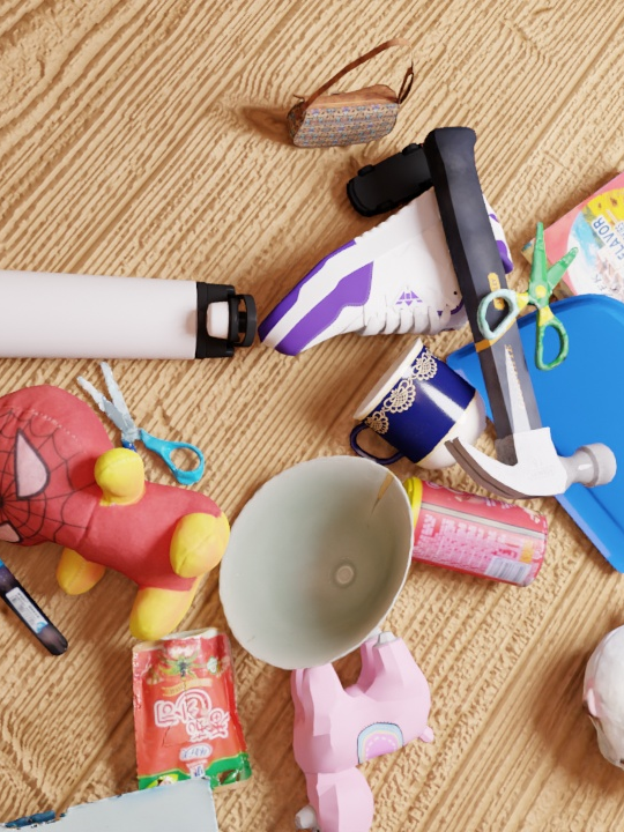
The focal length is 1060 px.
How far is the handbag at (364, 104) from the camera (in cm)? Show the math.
Edges: (294, 145), (411, 67)
Actual span across the line of sight ≈ 11.4 cm
Span in the image = √((411 - 294)² + (145 - 67)²) = 141 px
Distance from the camera = focal length · actual span / span in the image = 1060 · 11.4 / 141 = 85.7 cm
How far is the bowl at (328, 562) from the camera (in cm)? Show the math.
Edges: (315, 458), (315, 667)
Actual span across the line of sight ≈ 16.6 cm
Span in the image = 667 - 458 = 209 px
Distance from the camera = focal length · actual span / span in the image = 1060 · 16.6 / 209 = 84.2 cm
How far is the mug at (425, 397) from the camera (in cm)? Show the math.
Edges: (444, 362), (360, 455)
Actual span across the line of sight ≈ 10.5 cm
Span in the image = √((444 - 360)² + (455 - 362)²) = 125 px
Distance from the camera = focal length · actual span / span in the image = 1060 · 10.5 / 125 = 89.0 cm
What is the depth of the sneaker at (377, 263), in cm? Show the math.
Edges: (259, 327), (456, 277)
Actual span across the line of sight ≈ 17.2 cm
Span in the image = √((456 - 259)² + (327 - 277)²) = 203 px
Distance from the camera = focal length · actual span / span in the image = 1060 · 17.2 / 203 = 89.8 cm
